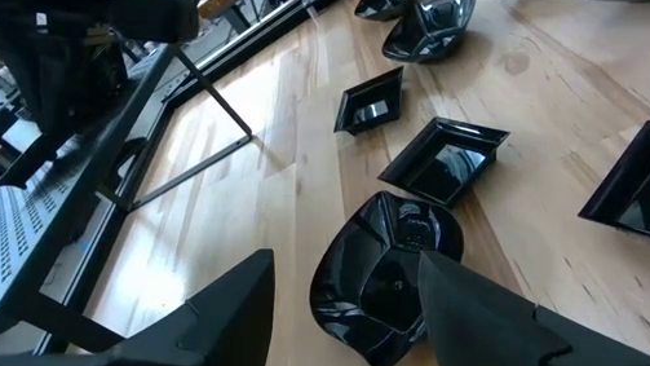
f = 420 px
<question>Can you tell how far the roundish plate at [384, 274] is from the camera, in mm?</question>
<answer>237</answer>
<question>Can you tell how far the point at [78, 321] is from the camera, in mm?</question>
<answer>205</answer>
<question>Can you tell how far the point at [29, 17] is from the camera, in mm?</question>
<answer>257</answer>
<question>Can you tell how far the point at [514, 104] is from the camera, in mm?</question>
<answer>292</answer>
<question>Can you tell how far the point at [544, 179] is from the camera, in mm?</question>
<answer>237</answer>
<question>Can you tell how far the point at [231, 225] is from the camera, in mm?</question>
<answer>392</answer>
